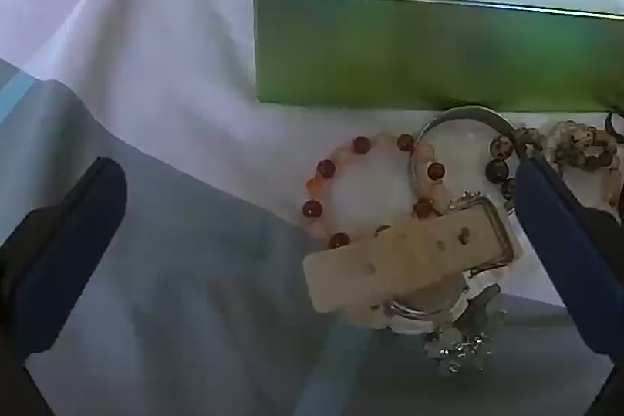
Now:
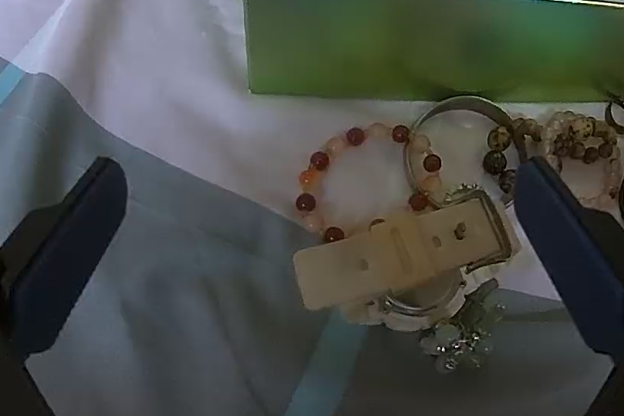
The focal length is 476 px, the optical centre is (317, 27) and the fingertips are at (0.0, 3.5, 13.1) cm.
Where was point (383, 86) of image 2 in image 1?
[389, 96]
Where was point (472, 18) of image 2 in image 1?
[476, 30]
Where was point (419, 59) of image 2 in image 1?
[425, 69]
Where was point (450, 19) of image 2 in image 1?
[455, 31]
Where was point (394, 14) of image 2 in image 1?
[400, 26]
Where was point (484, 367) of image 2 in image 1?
[486, 370]
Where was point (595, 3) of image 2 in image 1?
[597, 15]
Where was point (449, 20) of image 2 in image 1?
[454, 32]
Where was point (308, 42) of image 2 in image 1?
[317, 52]
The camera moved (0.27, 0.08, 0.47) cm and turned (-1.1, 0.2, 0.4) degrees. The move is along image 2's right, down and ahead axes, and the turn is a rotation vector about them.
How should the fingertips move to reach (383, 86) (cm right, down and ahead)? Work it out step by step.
Same point in image 1: (389, 96)
Lens distortion: small
With the camera's turn undone = (389, 96) rotated by (1.1, -0.2, -0.4) degrees = (388, 86)
Disparity in x = 388 − 383 = 5 px, too small to triangulate
Estimated depth ≈ 21.2 cm
Right of the camera = (x − centre x) × depth / focal length = (383 − 317) × 21.2 / 476 = 2.9 cm
Down from the camera = (y − centre y) × depth / focal length = (86 − 27) × 21.2 / 476 = 2.6 cm
From the fingertips = (right, down, depth) − fingertips = (2.9, 2.6, 21.2) − (0.0, 3.5, 13.1) = (2.9, -0.9, 8.1) cm
Would the fingertips close on that exact spot? no
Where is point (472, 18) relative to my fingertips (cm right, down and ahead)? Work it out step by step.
Same point in image 1: (476, 30)
Lens distortion: small
With the camera's turn undone = (476, 30) rotated by (1.1, -0.2, -0.4) degrees = (474, 20)
Disparity in x = 474 − 472 = 2 px, too small to triangulate
Estimated depth ≈ 18.0 cm
Right of the camera ≈ 6.1 cm
Down from the camera ≈ -0.3 cm
From the fingertips = (right, down, depth) − fingertips = (6.1, -0.3, 18.0) − (0.0, 3.5, 13.1) = (6.1, -3.8, 4.9) cm
Would the fingertips close on that exact spot? no
